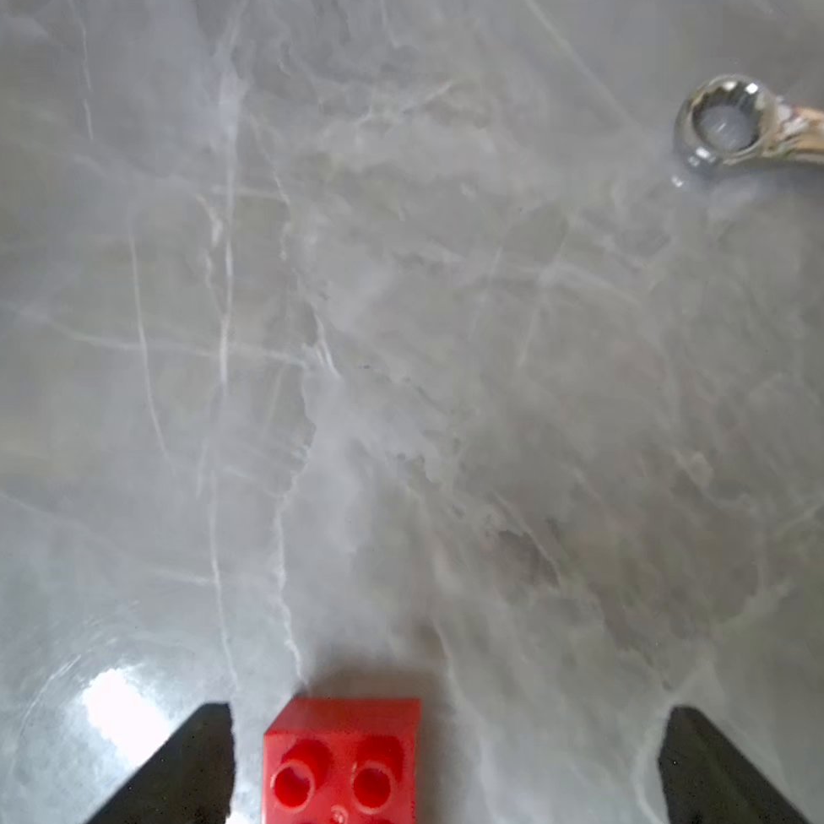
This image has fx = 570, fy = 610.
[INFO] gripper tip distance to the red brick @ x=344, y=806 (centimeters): 4.4
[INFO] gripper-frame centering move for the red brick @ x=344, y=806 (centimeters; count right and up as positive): [-2.3, -3.6]
